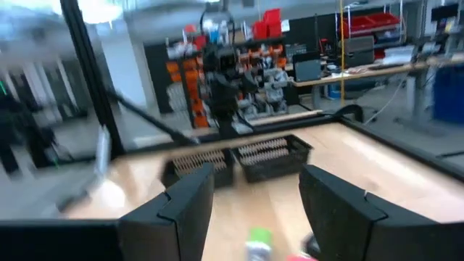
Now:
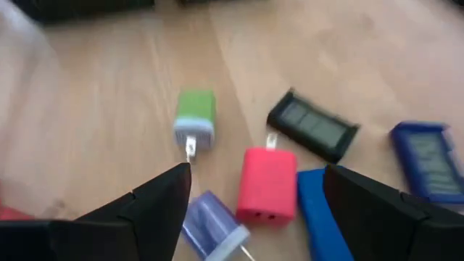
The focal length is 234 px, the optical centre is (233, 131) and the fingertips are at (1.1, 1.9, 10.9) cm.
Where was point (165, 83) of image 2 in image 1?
[240, 226]
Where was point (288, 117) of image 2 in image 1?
[313, 245]
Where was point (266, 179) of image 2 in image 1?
out of view
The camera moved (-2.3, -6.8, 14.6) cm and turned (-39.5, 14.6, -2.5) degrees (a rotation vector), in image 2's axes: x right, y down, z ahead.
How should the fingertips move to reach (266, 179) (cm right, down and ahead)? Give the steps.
In image 1: out of view, so can't triangulate
Depth by eye: about 12.7 cm
Right of the camera = (x - centre x) * depth / focal length = (266 - 233) * 12.7 / 234 = 1.8 cm
Down from the camera = (y - centre y) * depth / focal length = (179 - 131) * 12.7 / 234 = 2.6 cm
Offset = (right, down, depth) - fingertips = (1.8, 2.6, 12.7) - (1.1, 1.9, 10.9) = (0.7, 0.7, 1.8) cm
Between the fingers? maybe
